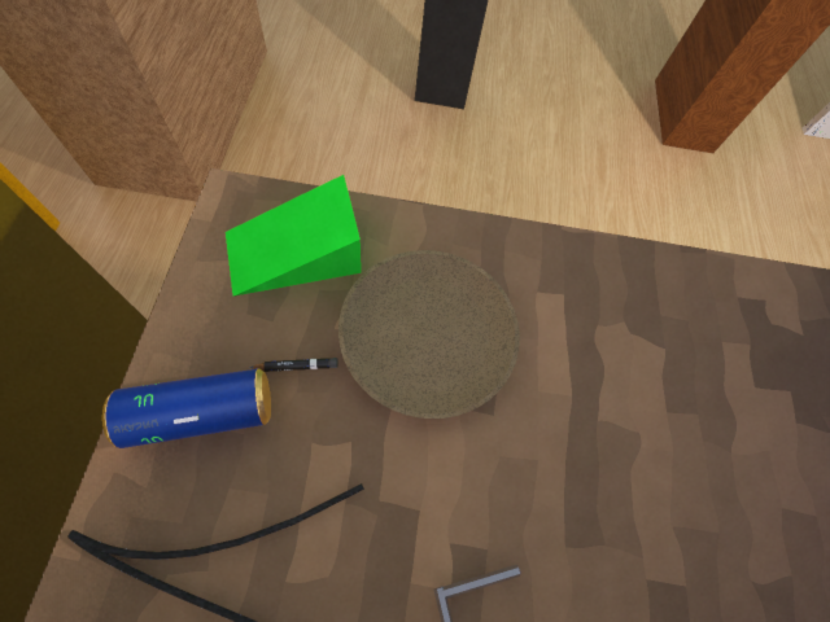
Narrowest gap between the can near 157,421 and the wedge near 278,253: 10.1 centimetres
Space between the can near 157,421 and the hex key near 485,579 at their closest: 21.0 centimetres
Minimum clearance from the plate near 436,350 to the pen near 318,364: 0.8 centimetres
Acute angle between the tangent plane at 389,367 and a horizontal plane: 1 degree
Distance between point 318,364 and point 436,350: 12.5 centimetres
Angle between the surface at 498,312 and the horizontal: 26 degrees
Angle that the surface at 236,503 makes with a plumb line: 90 degrees
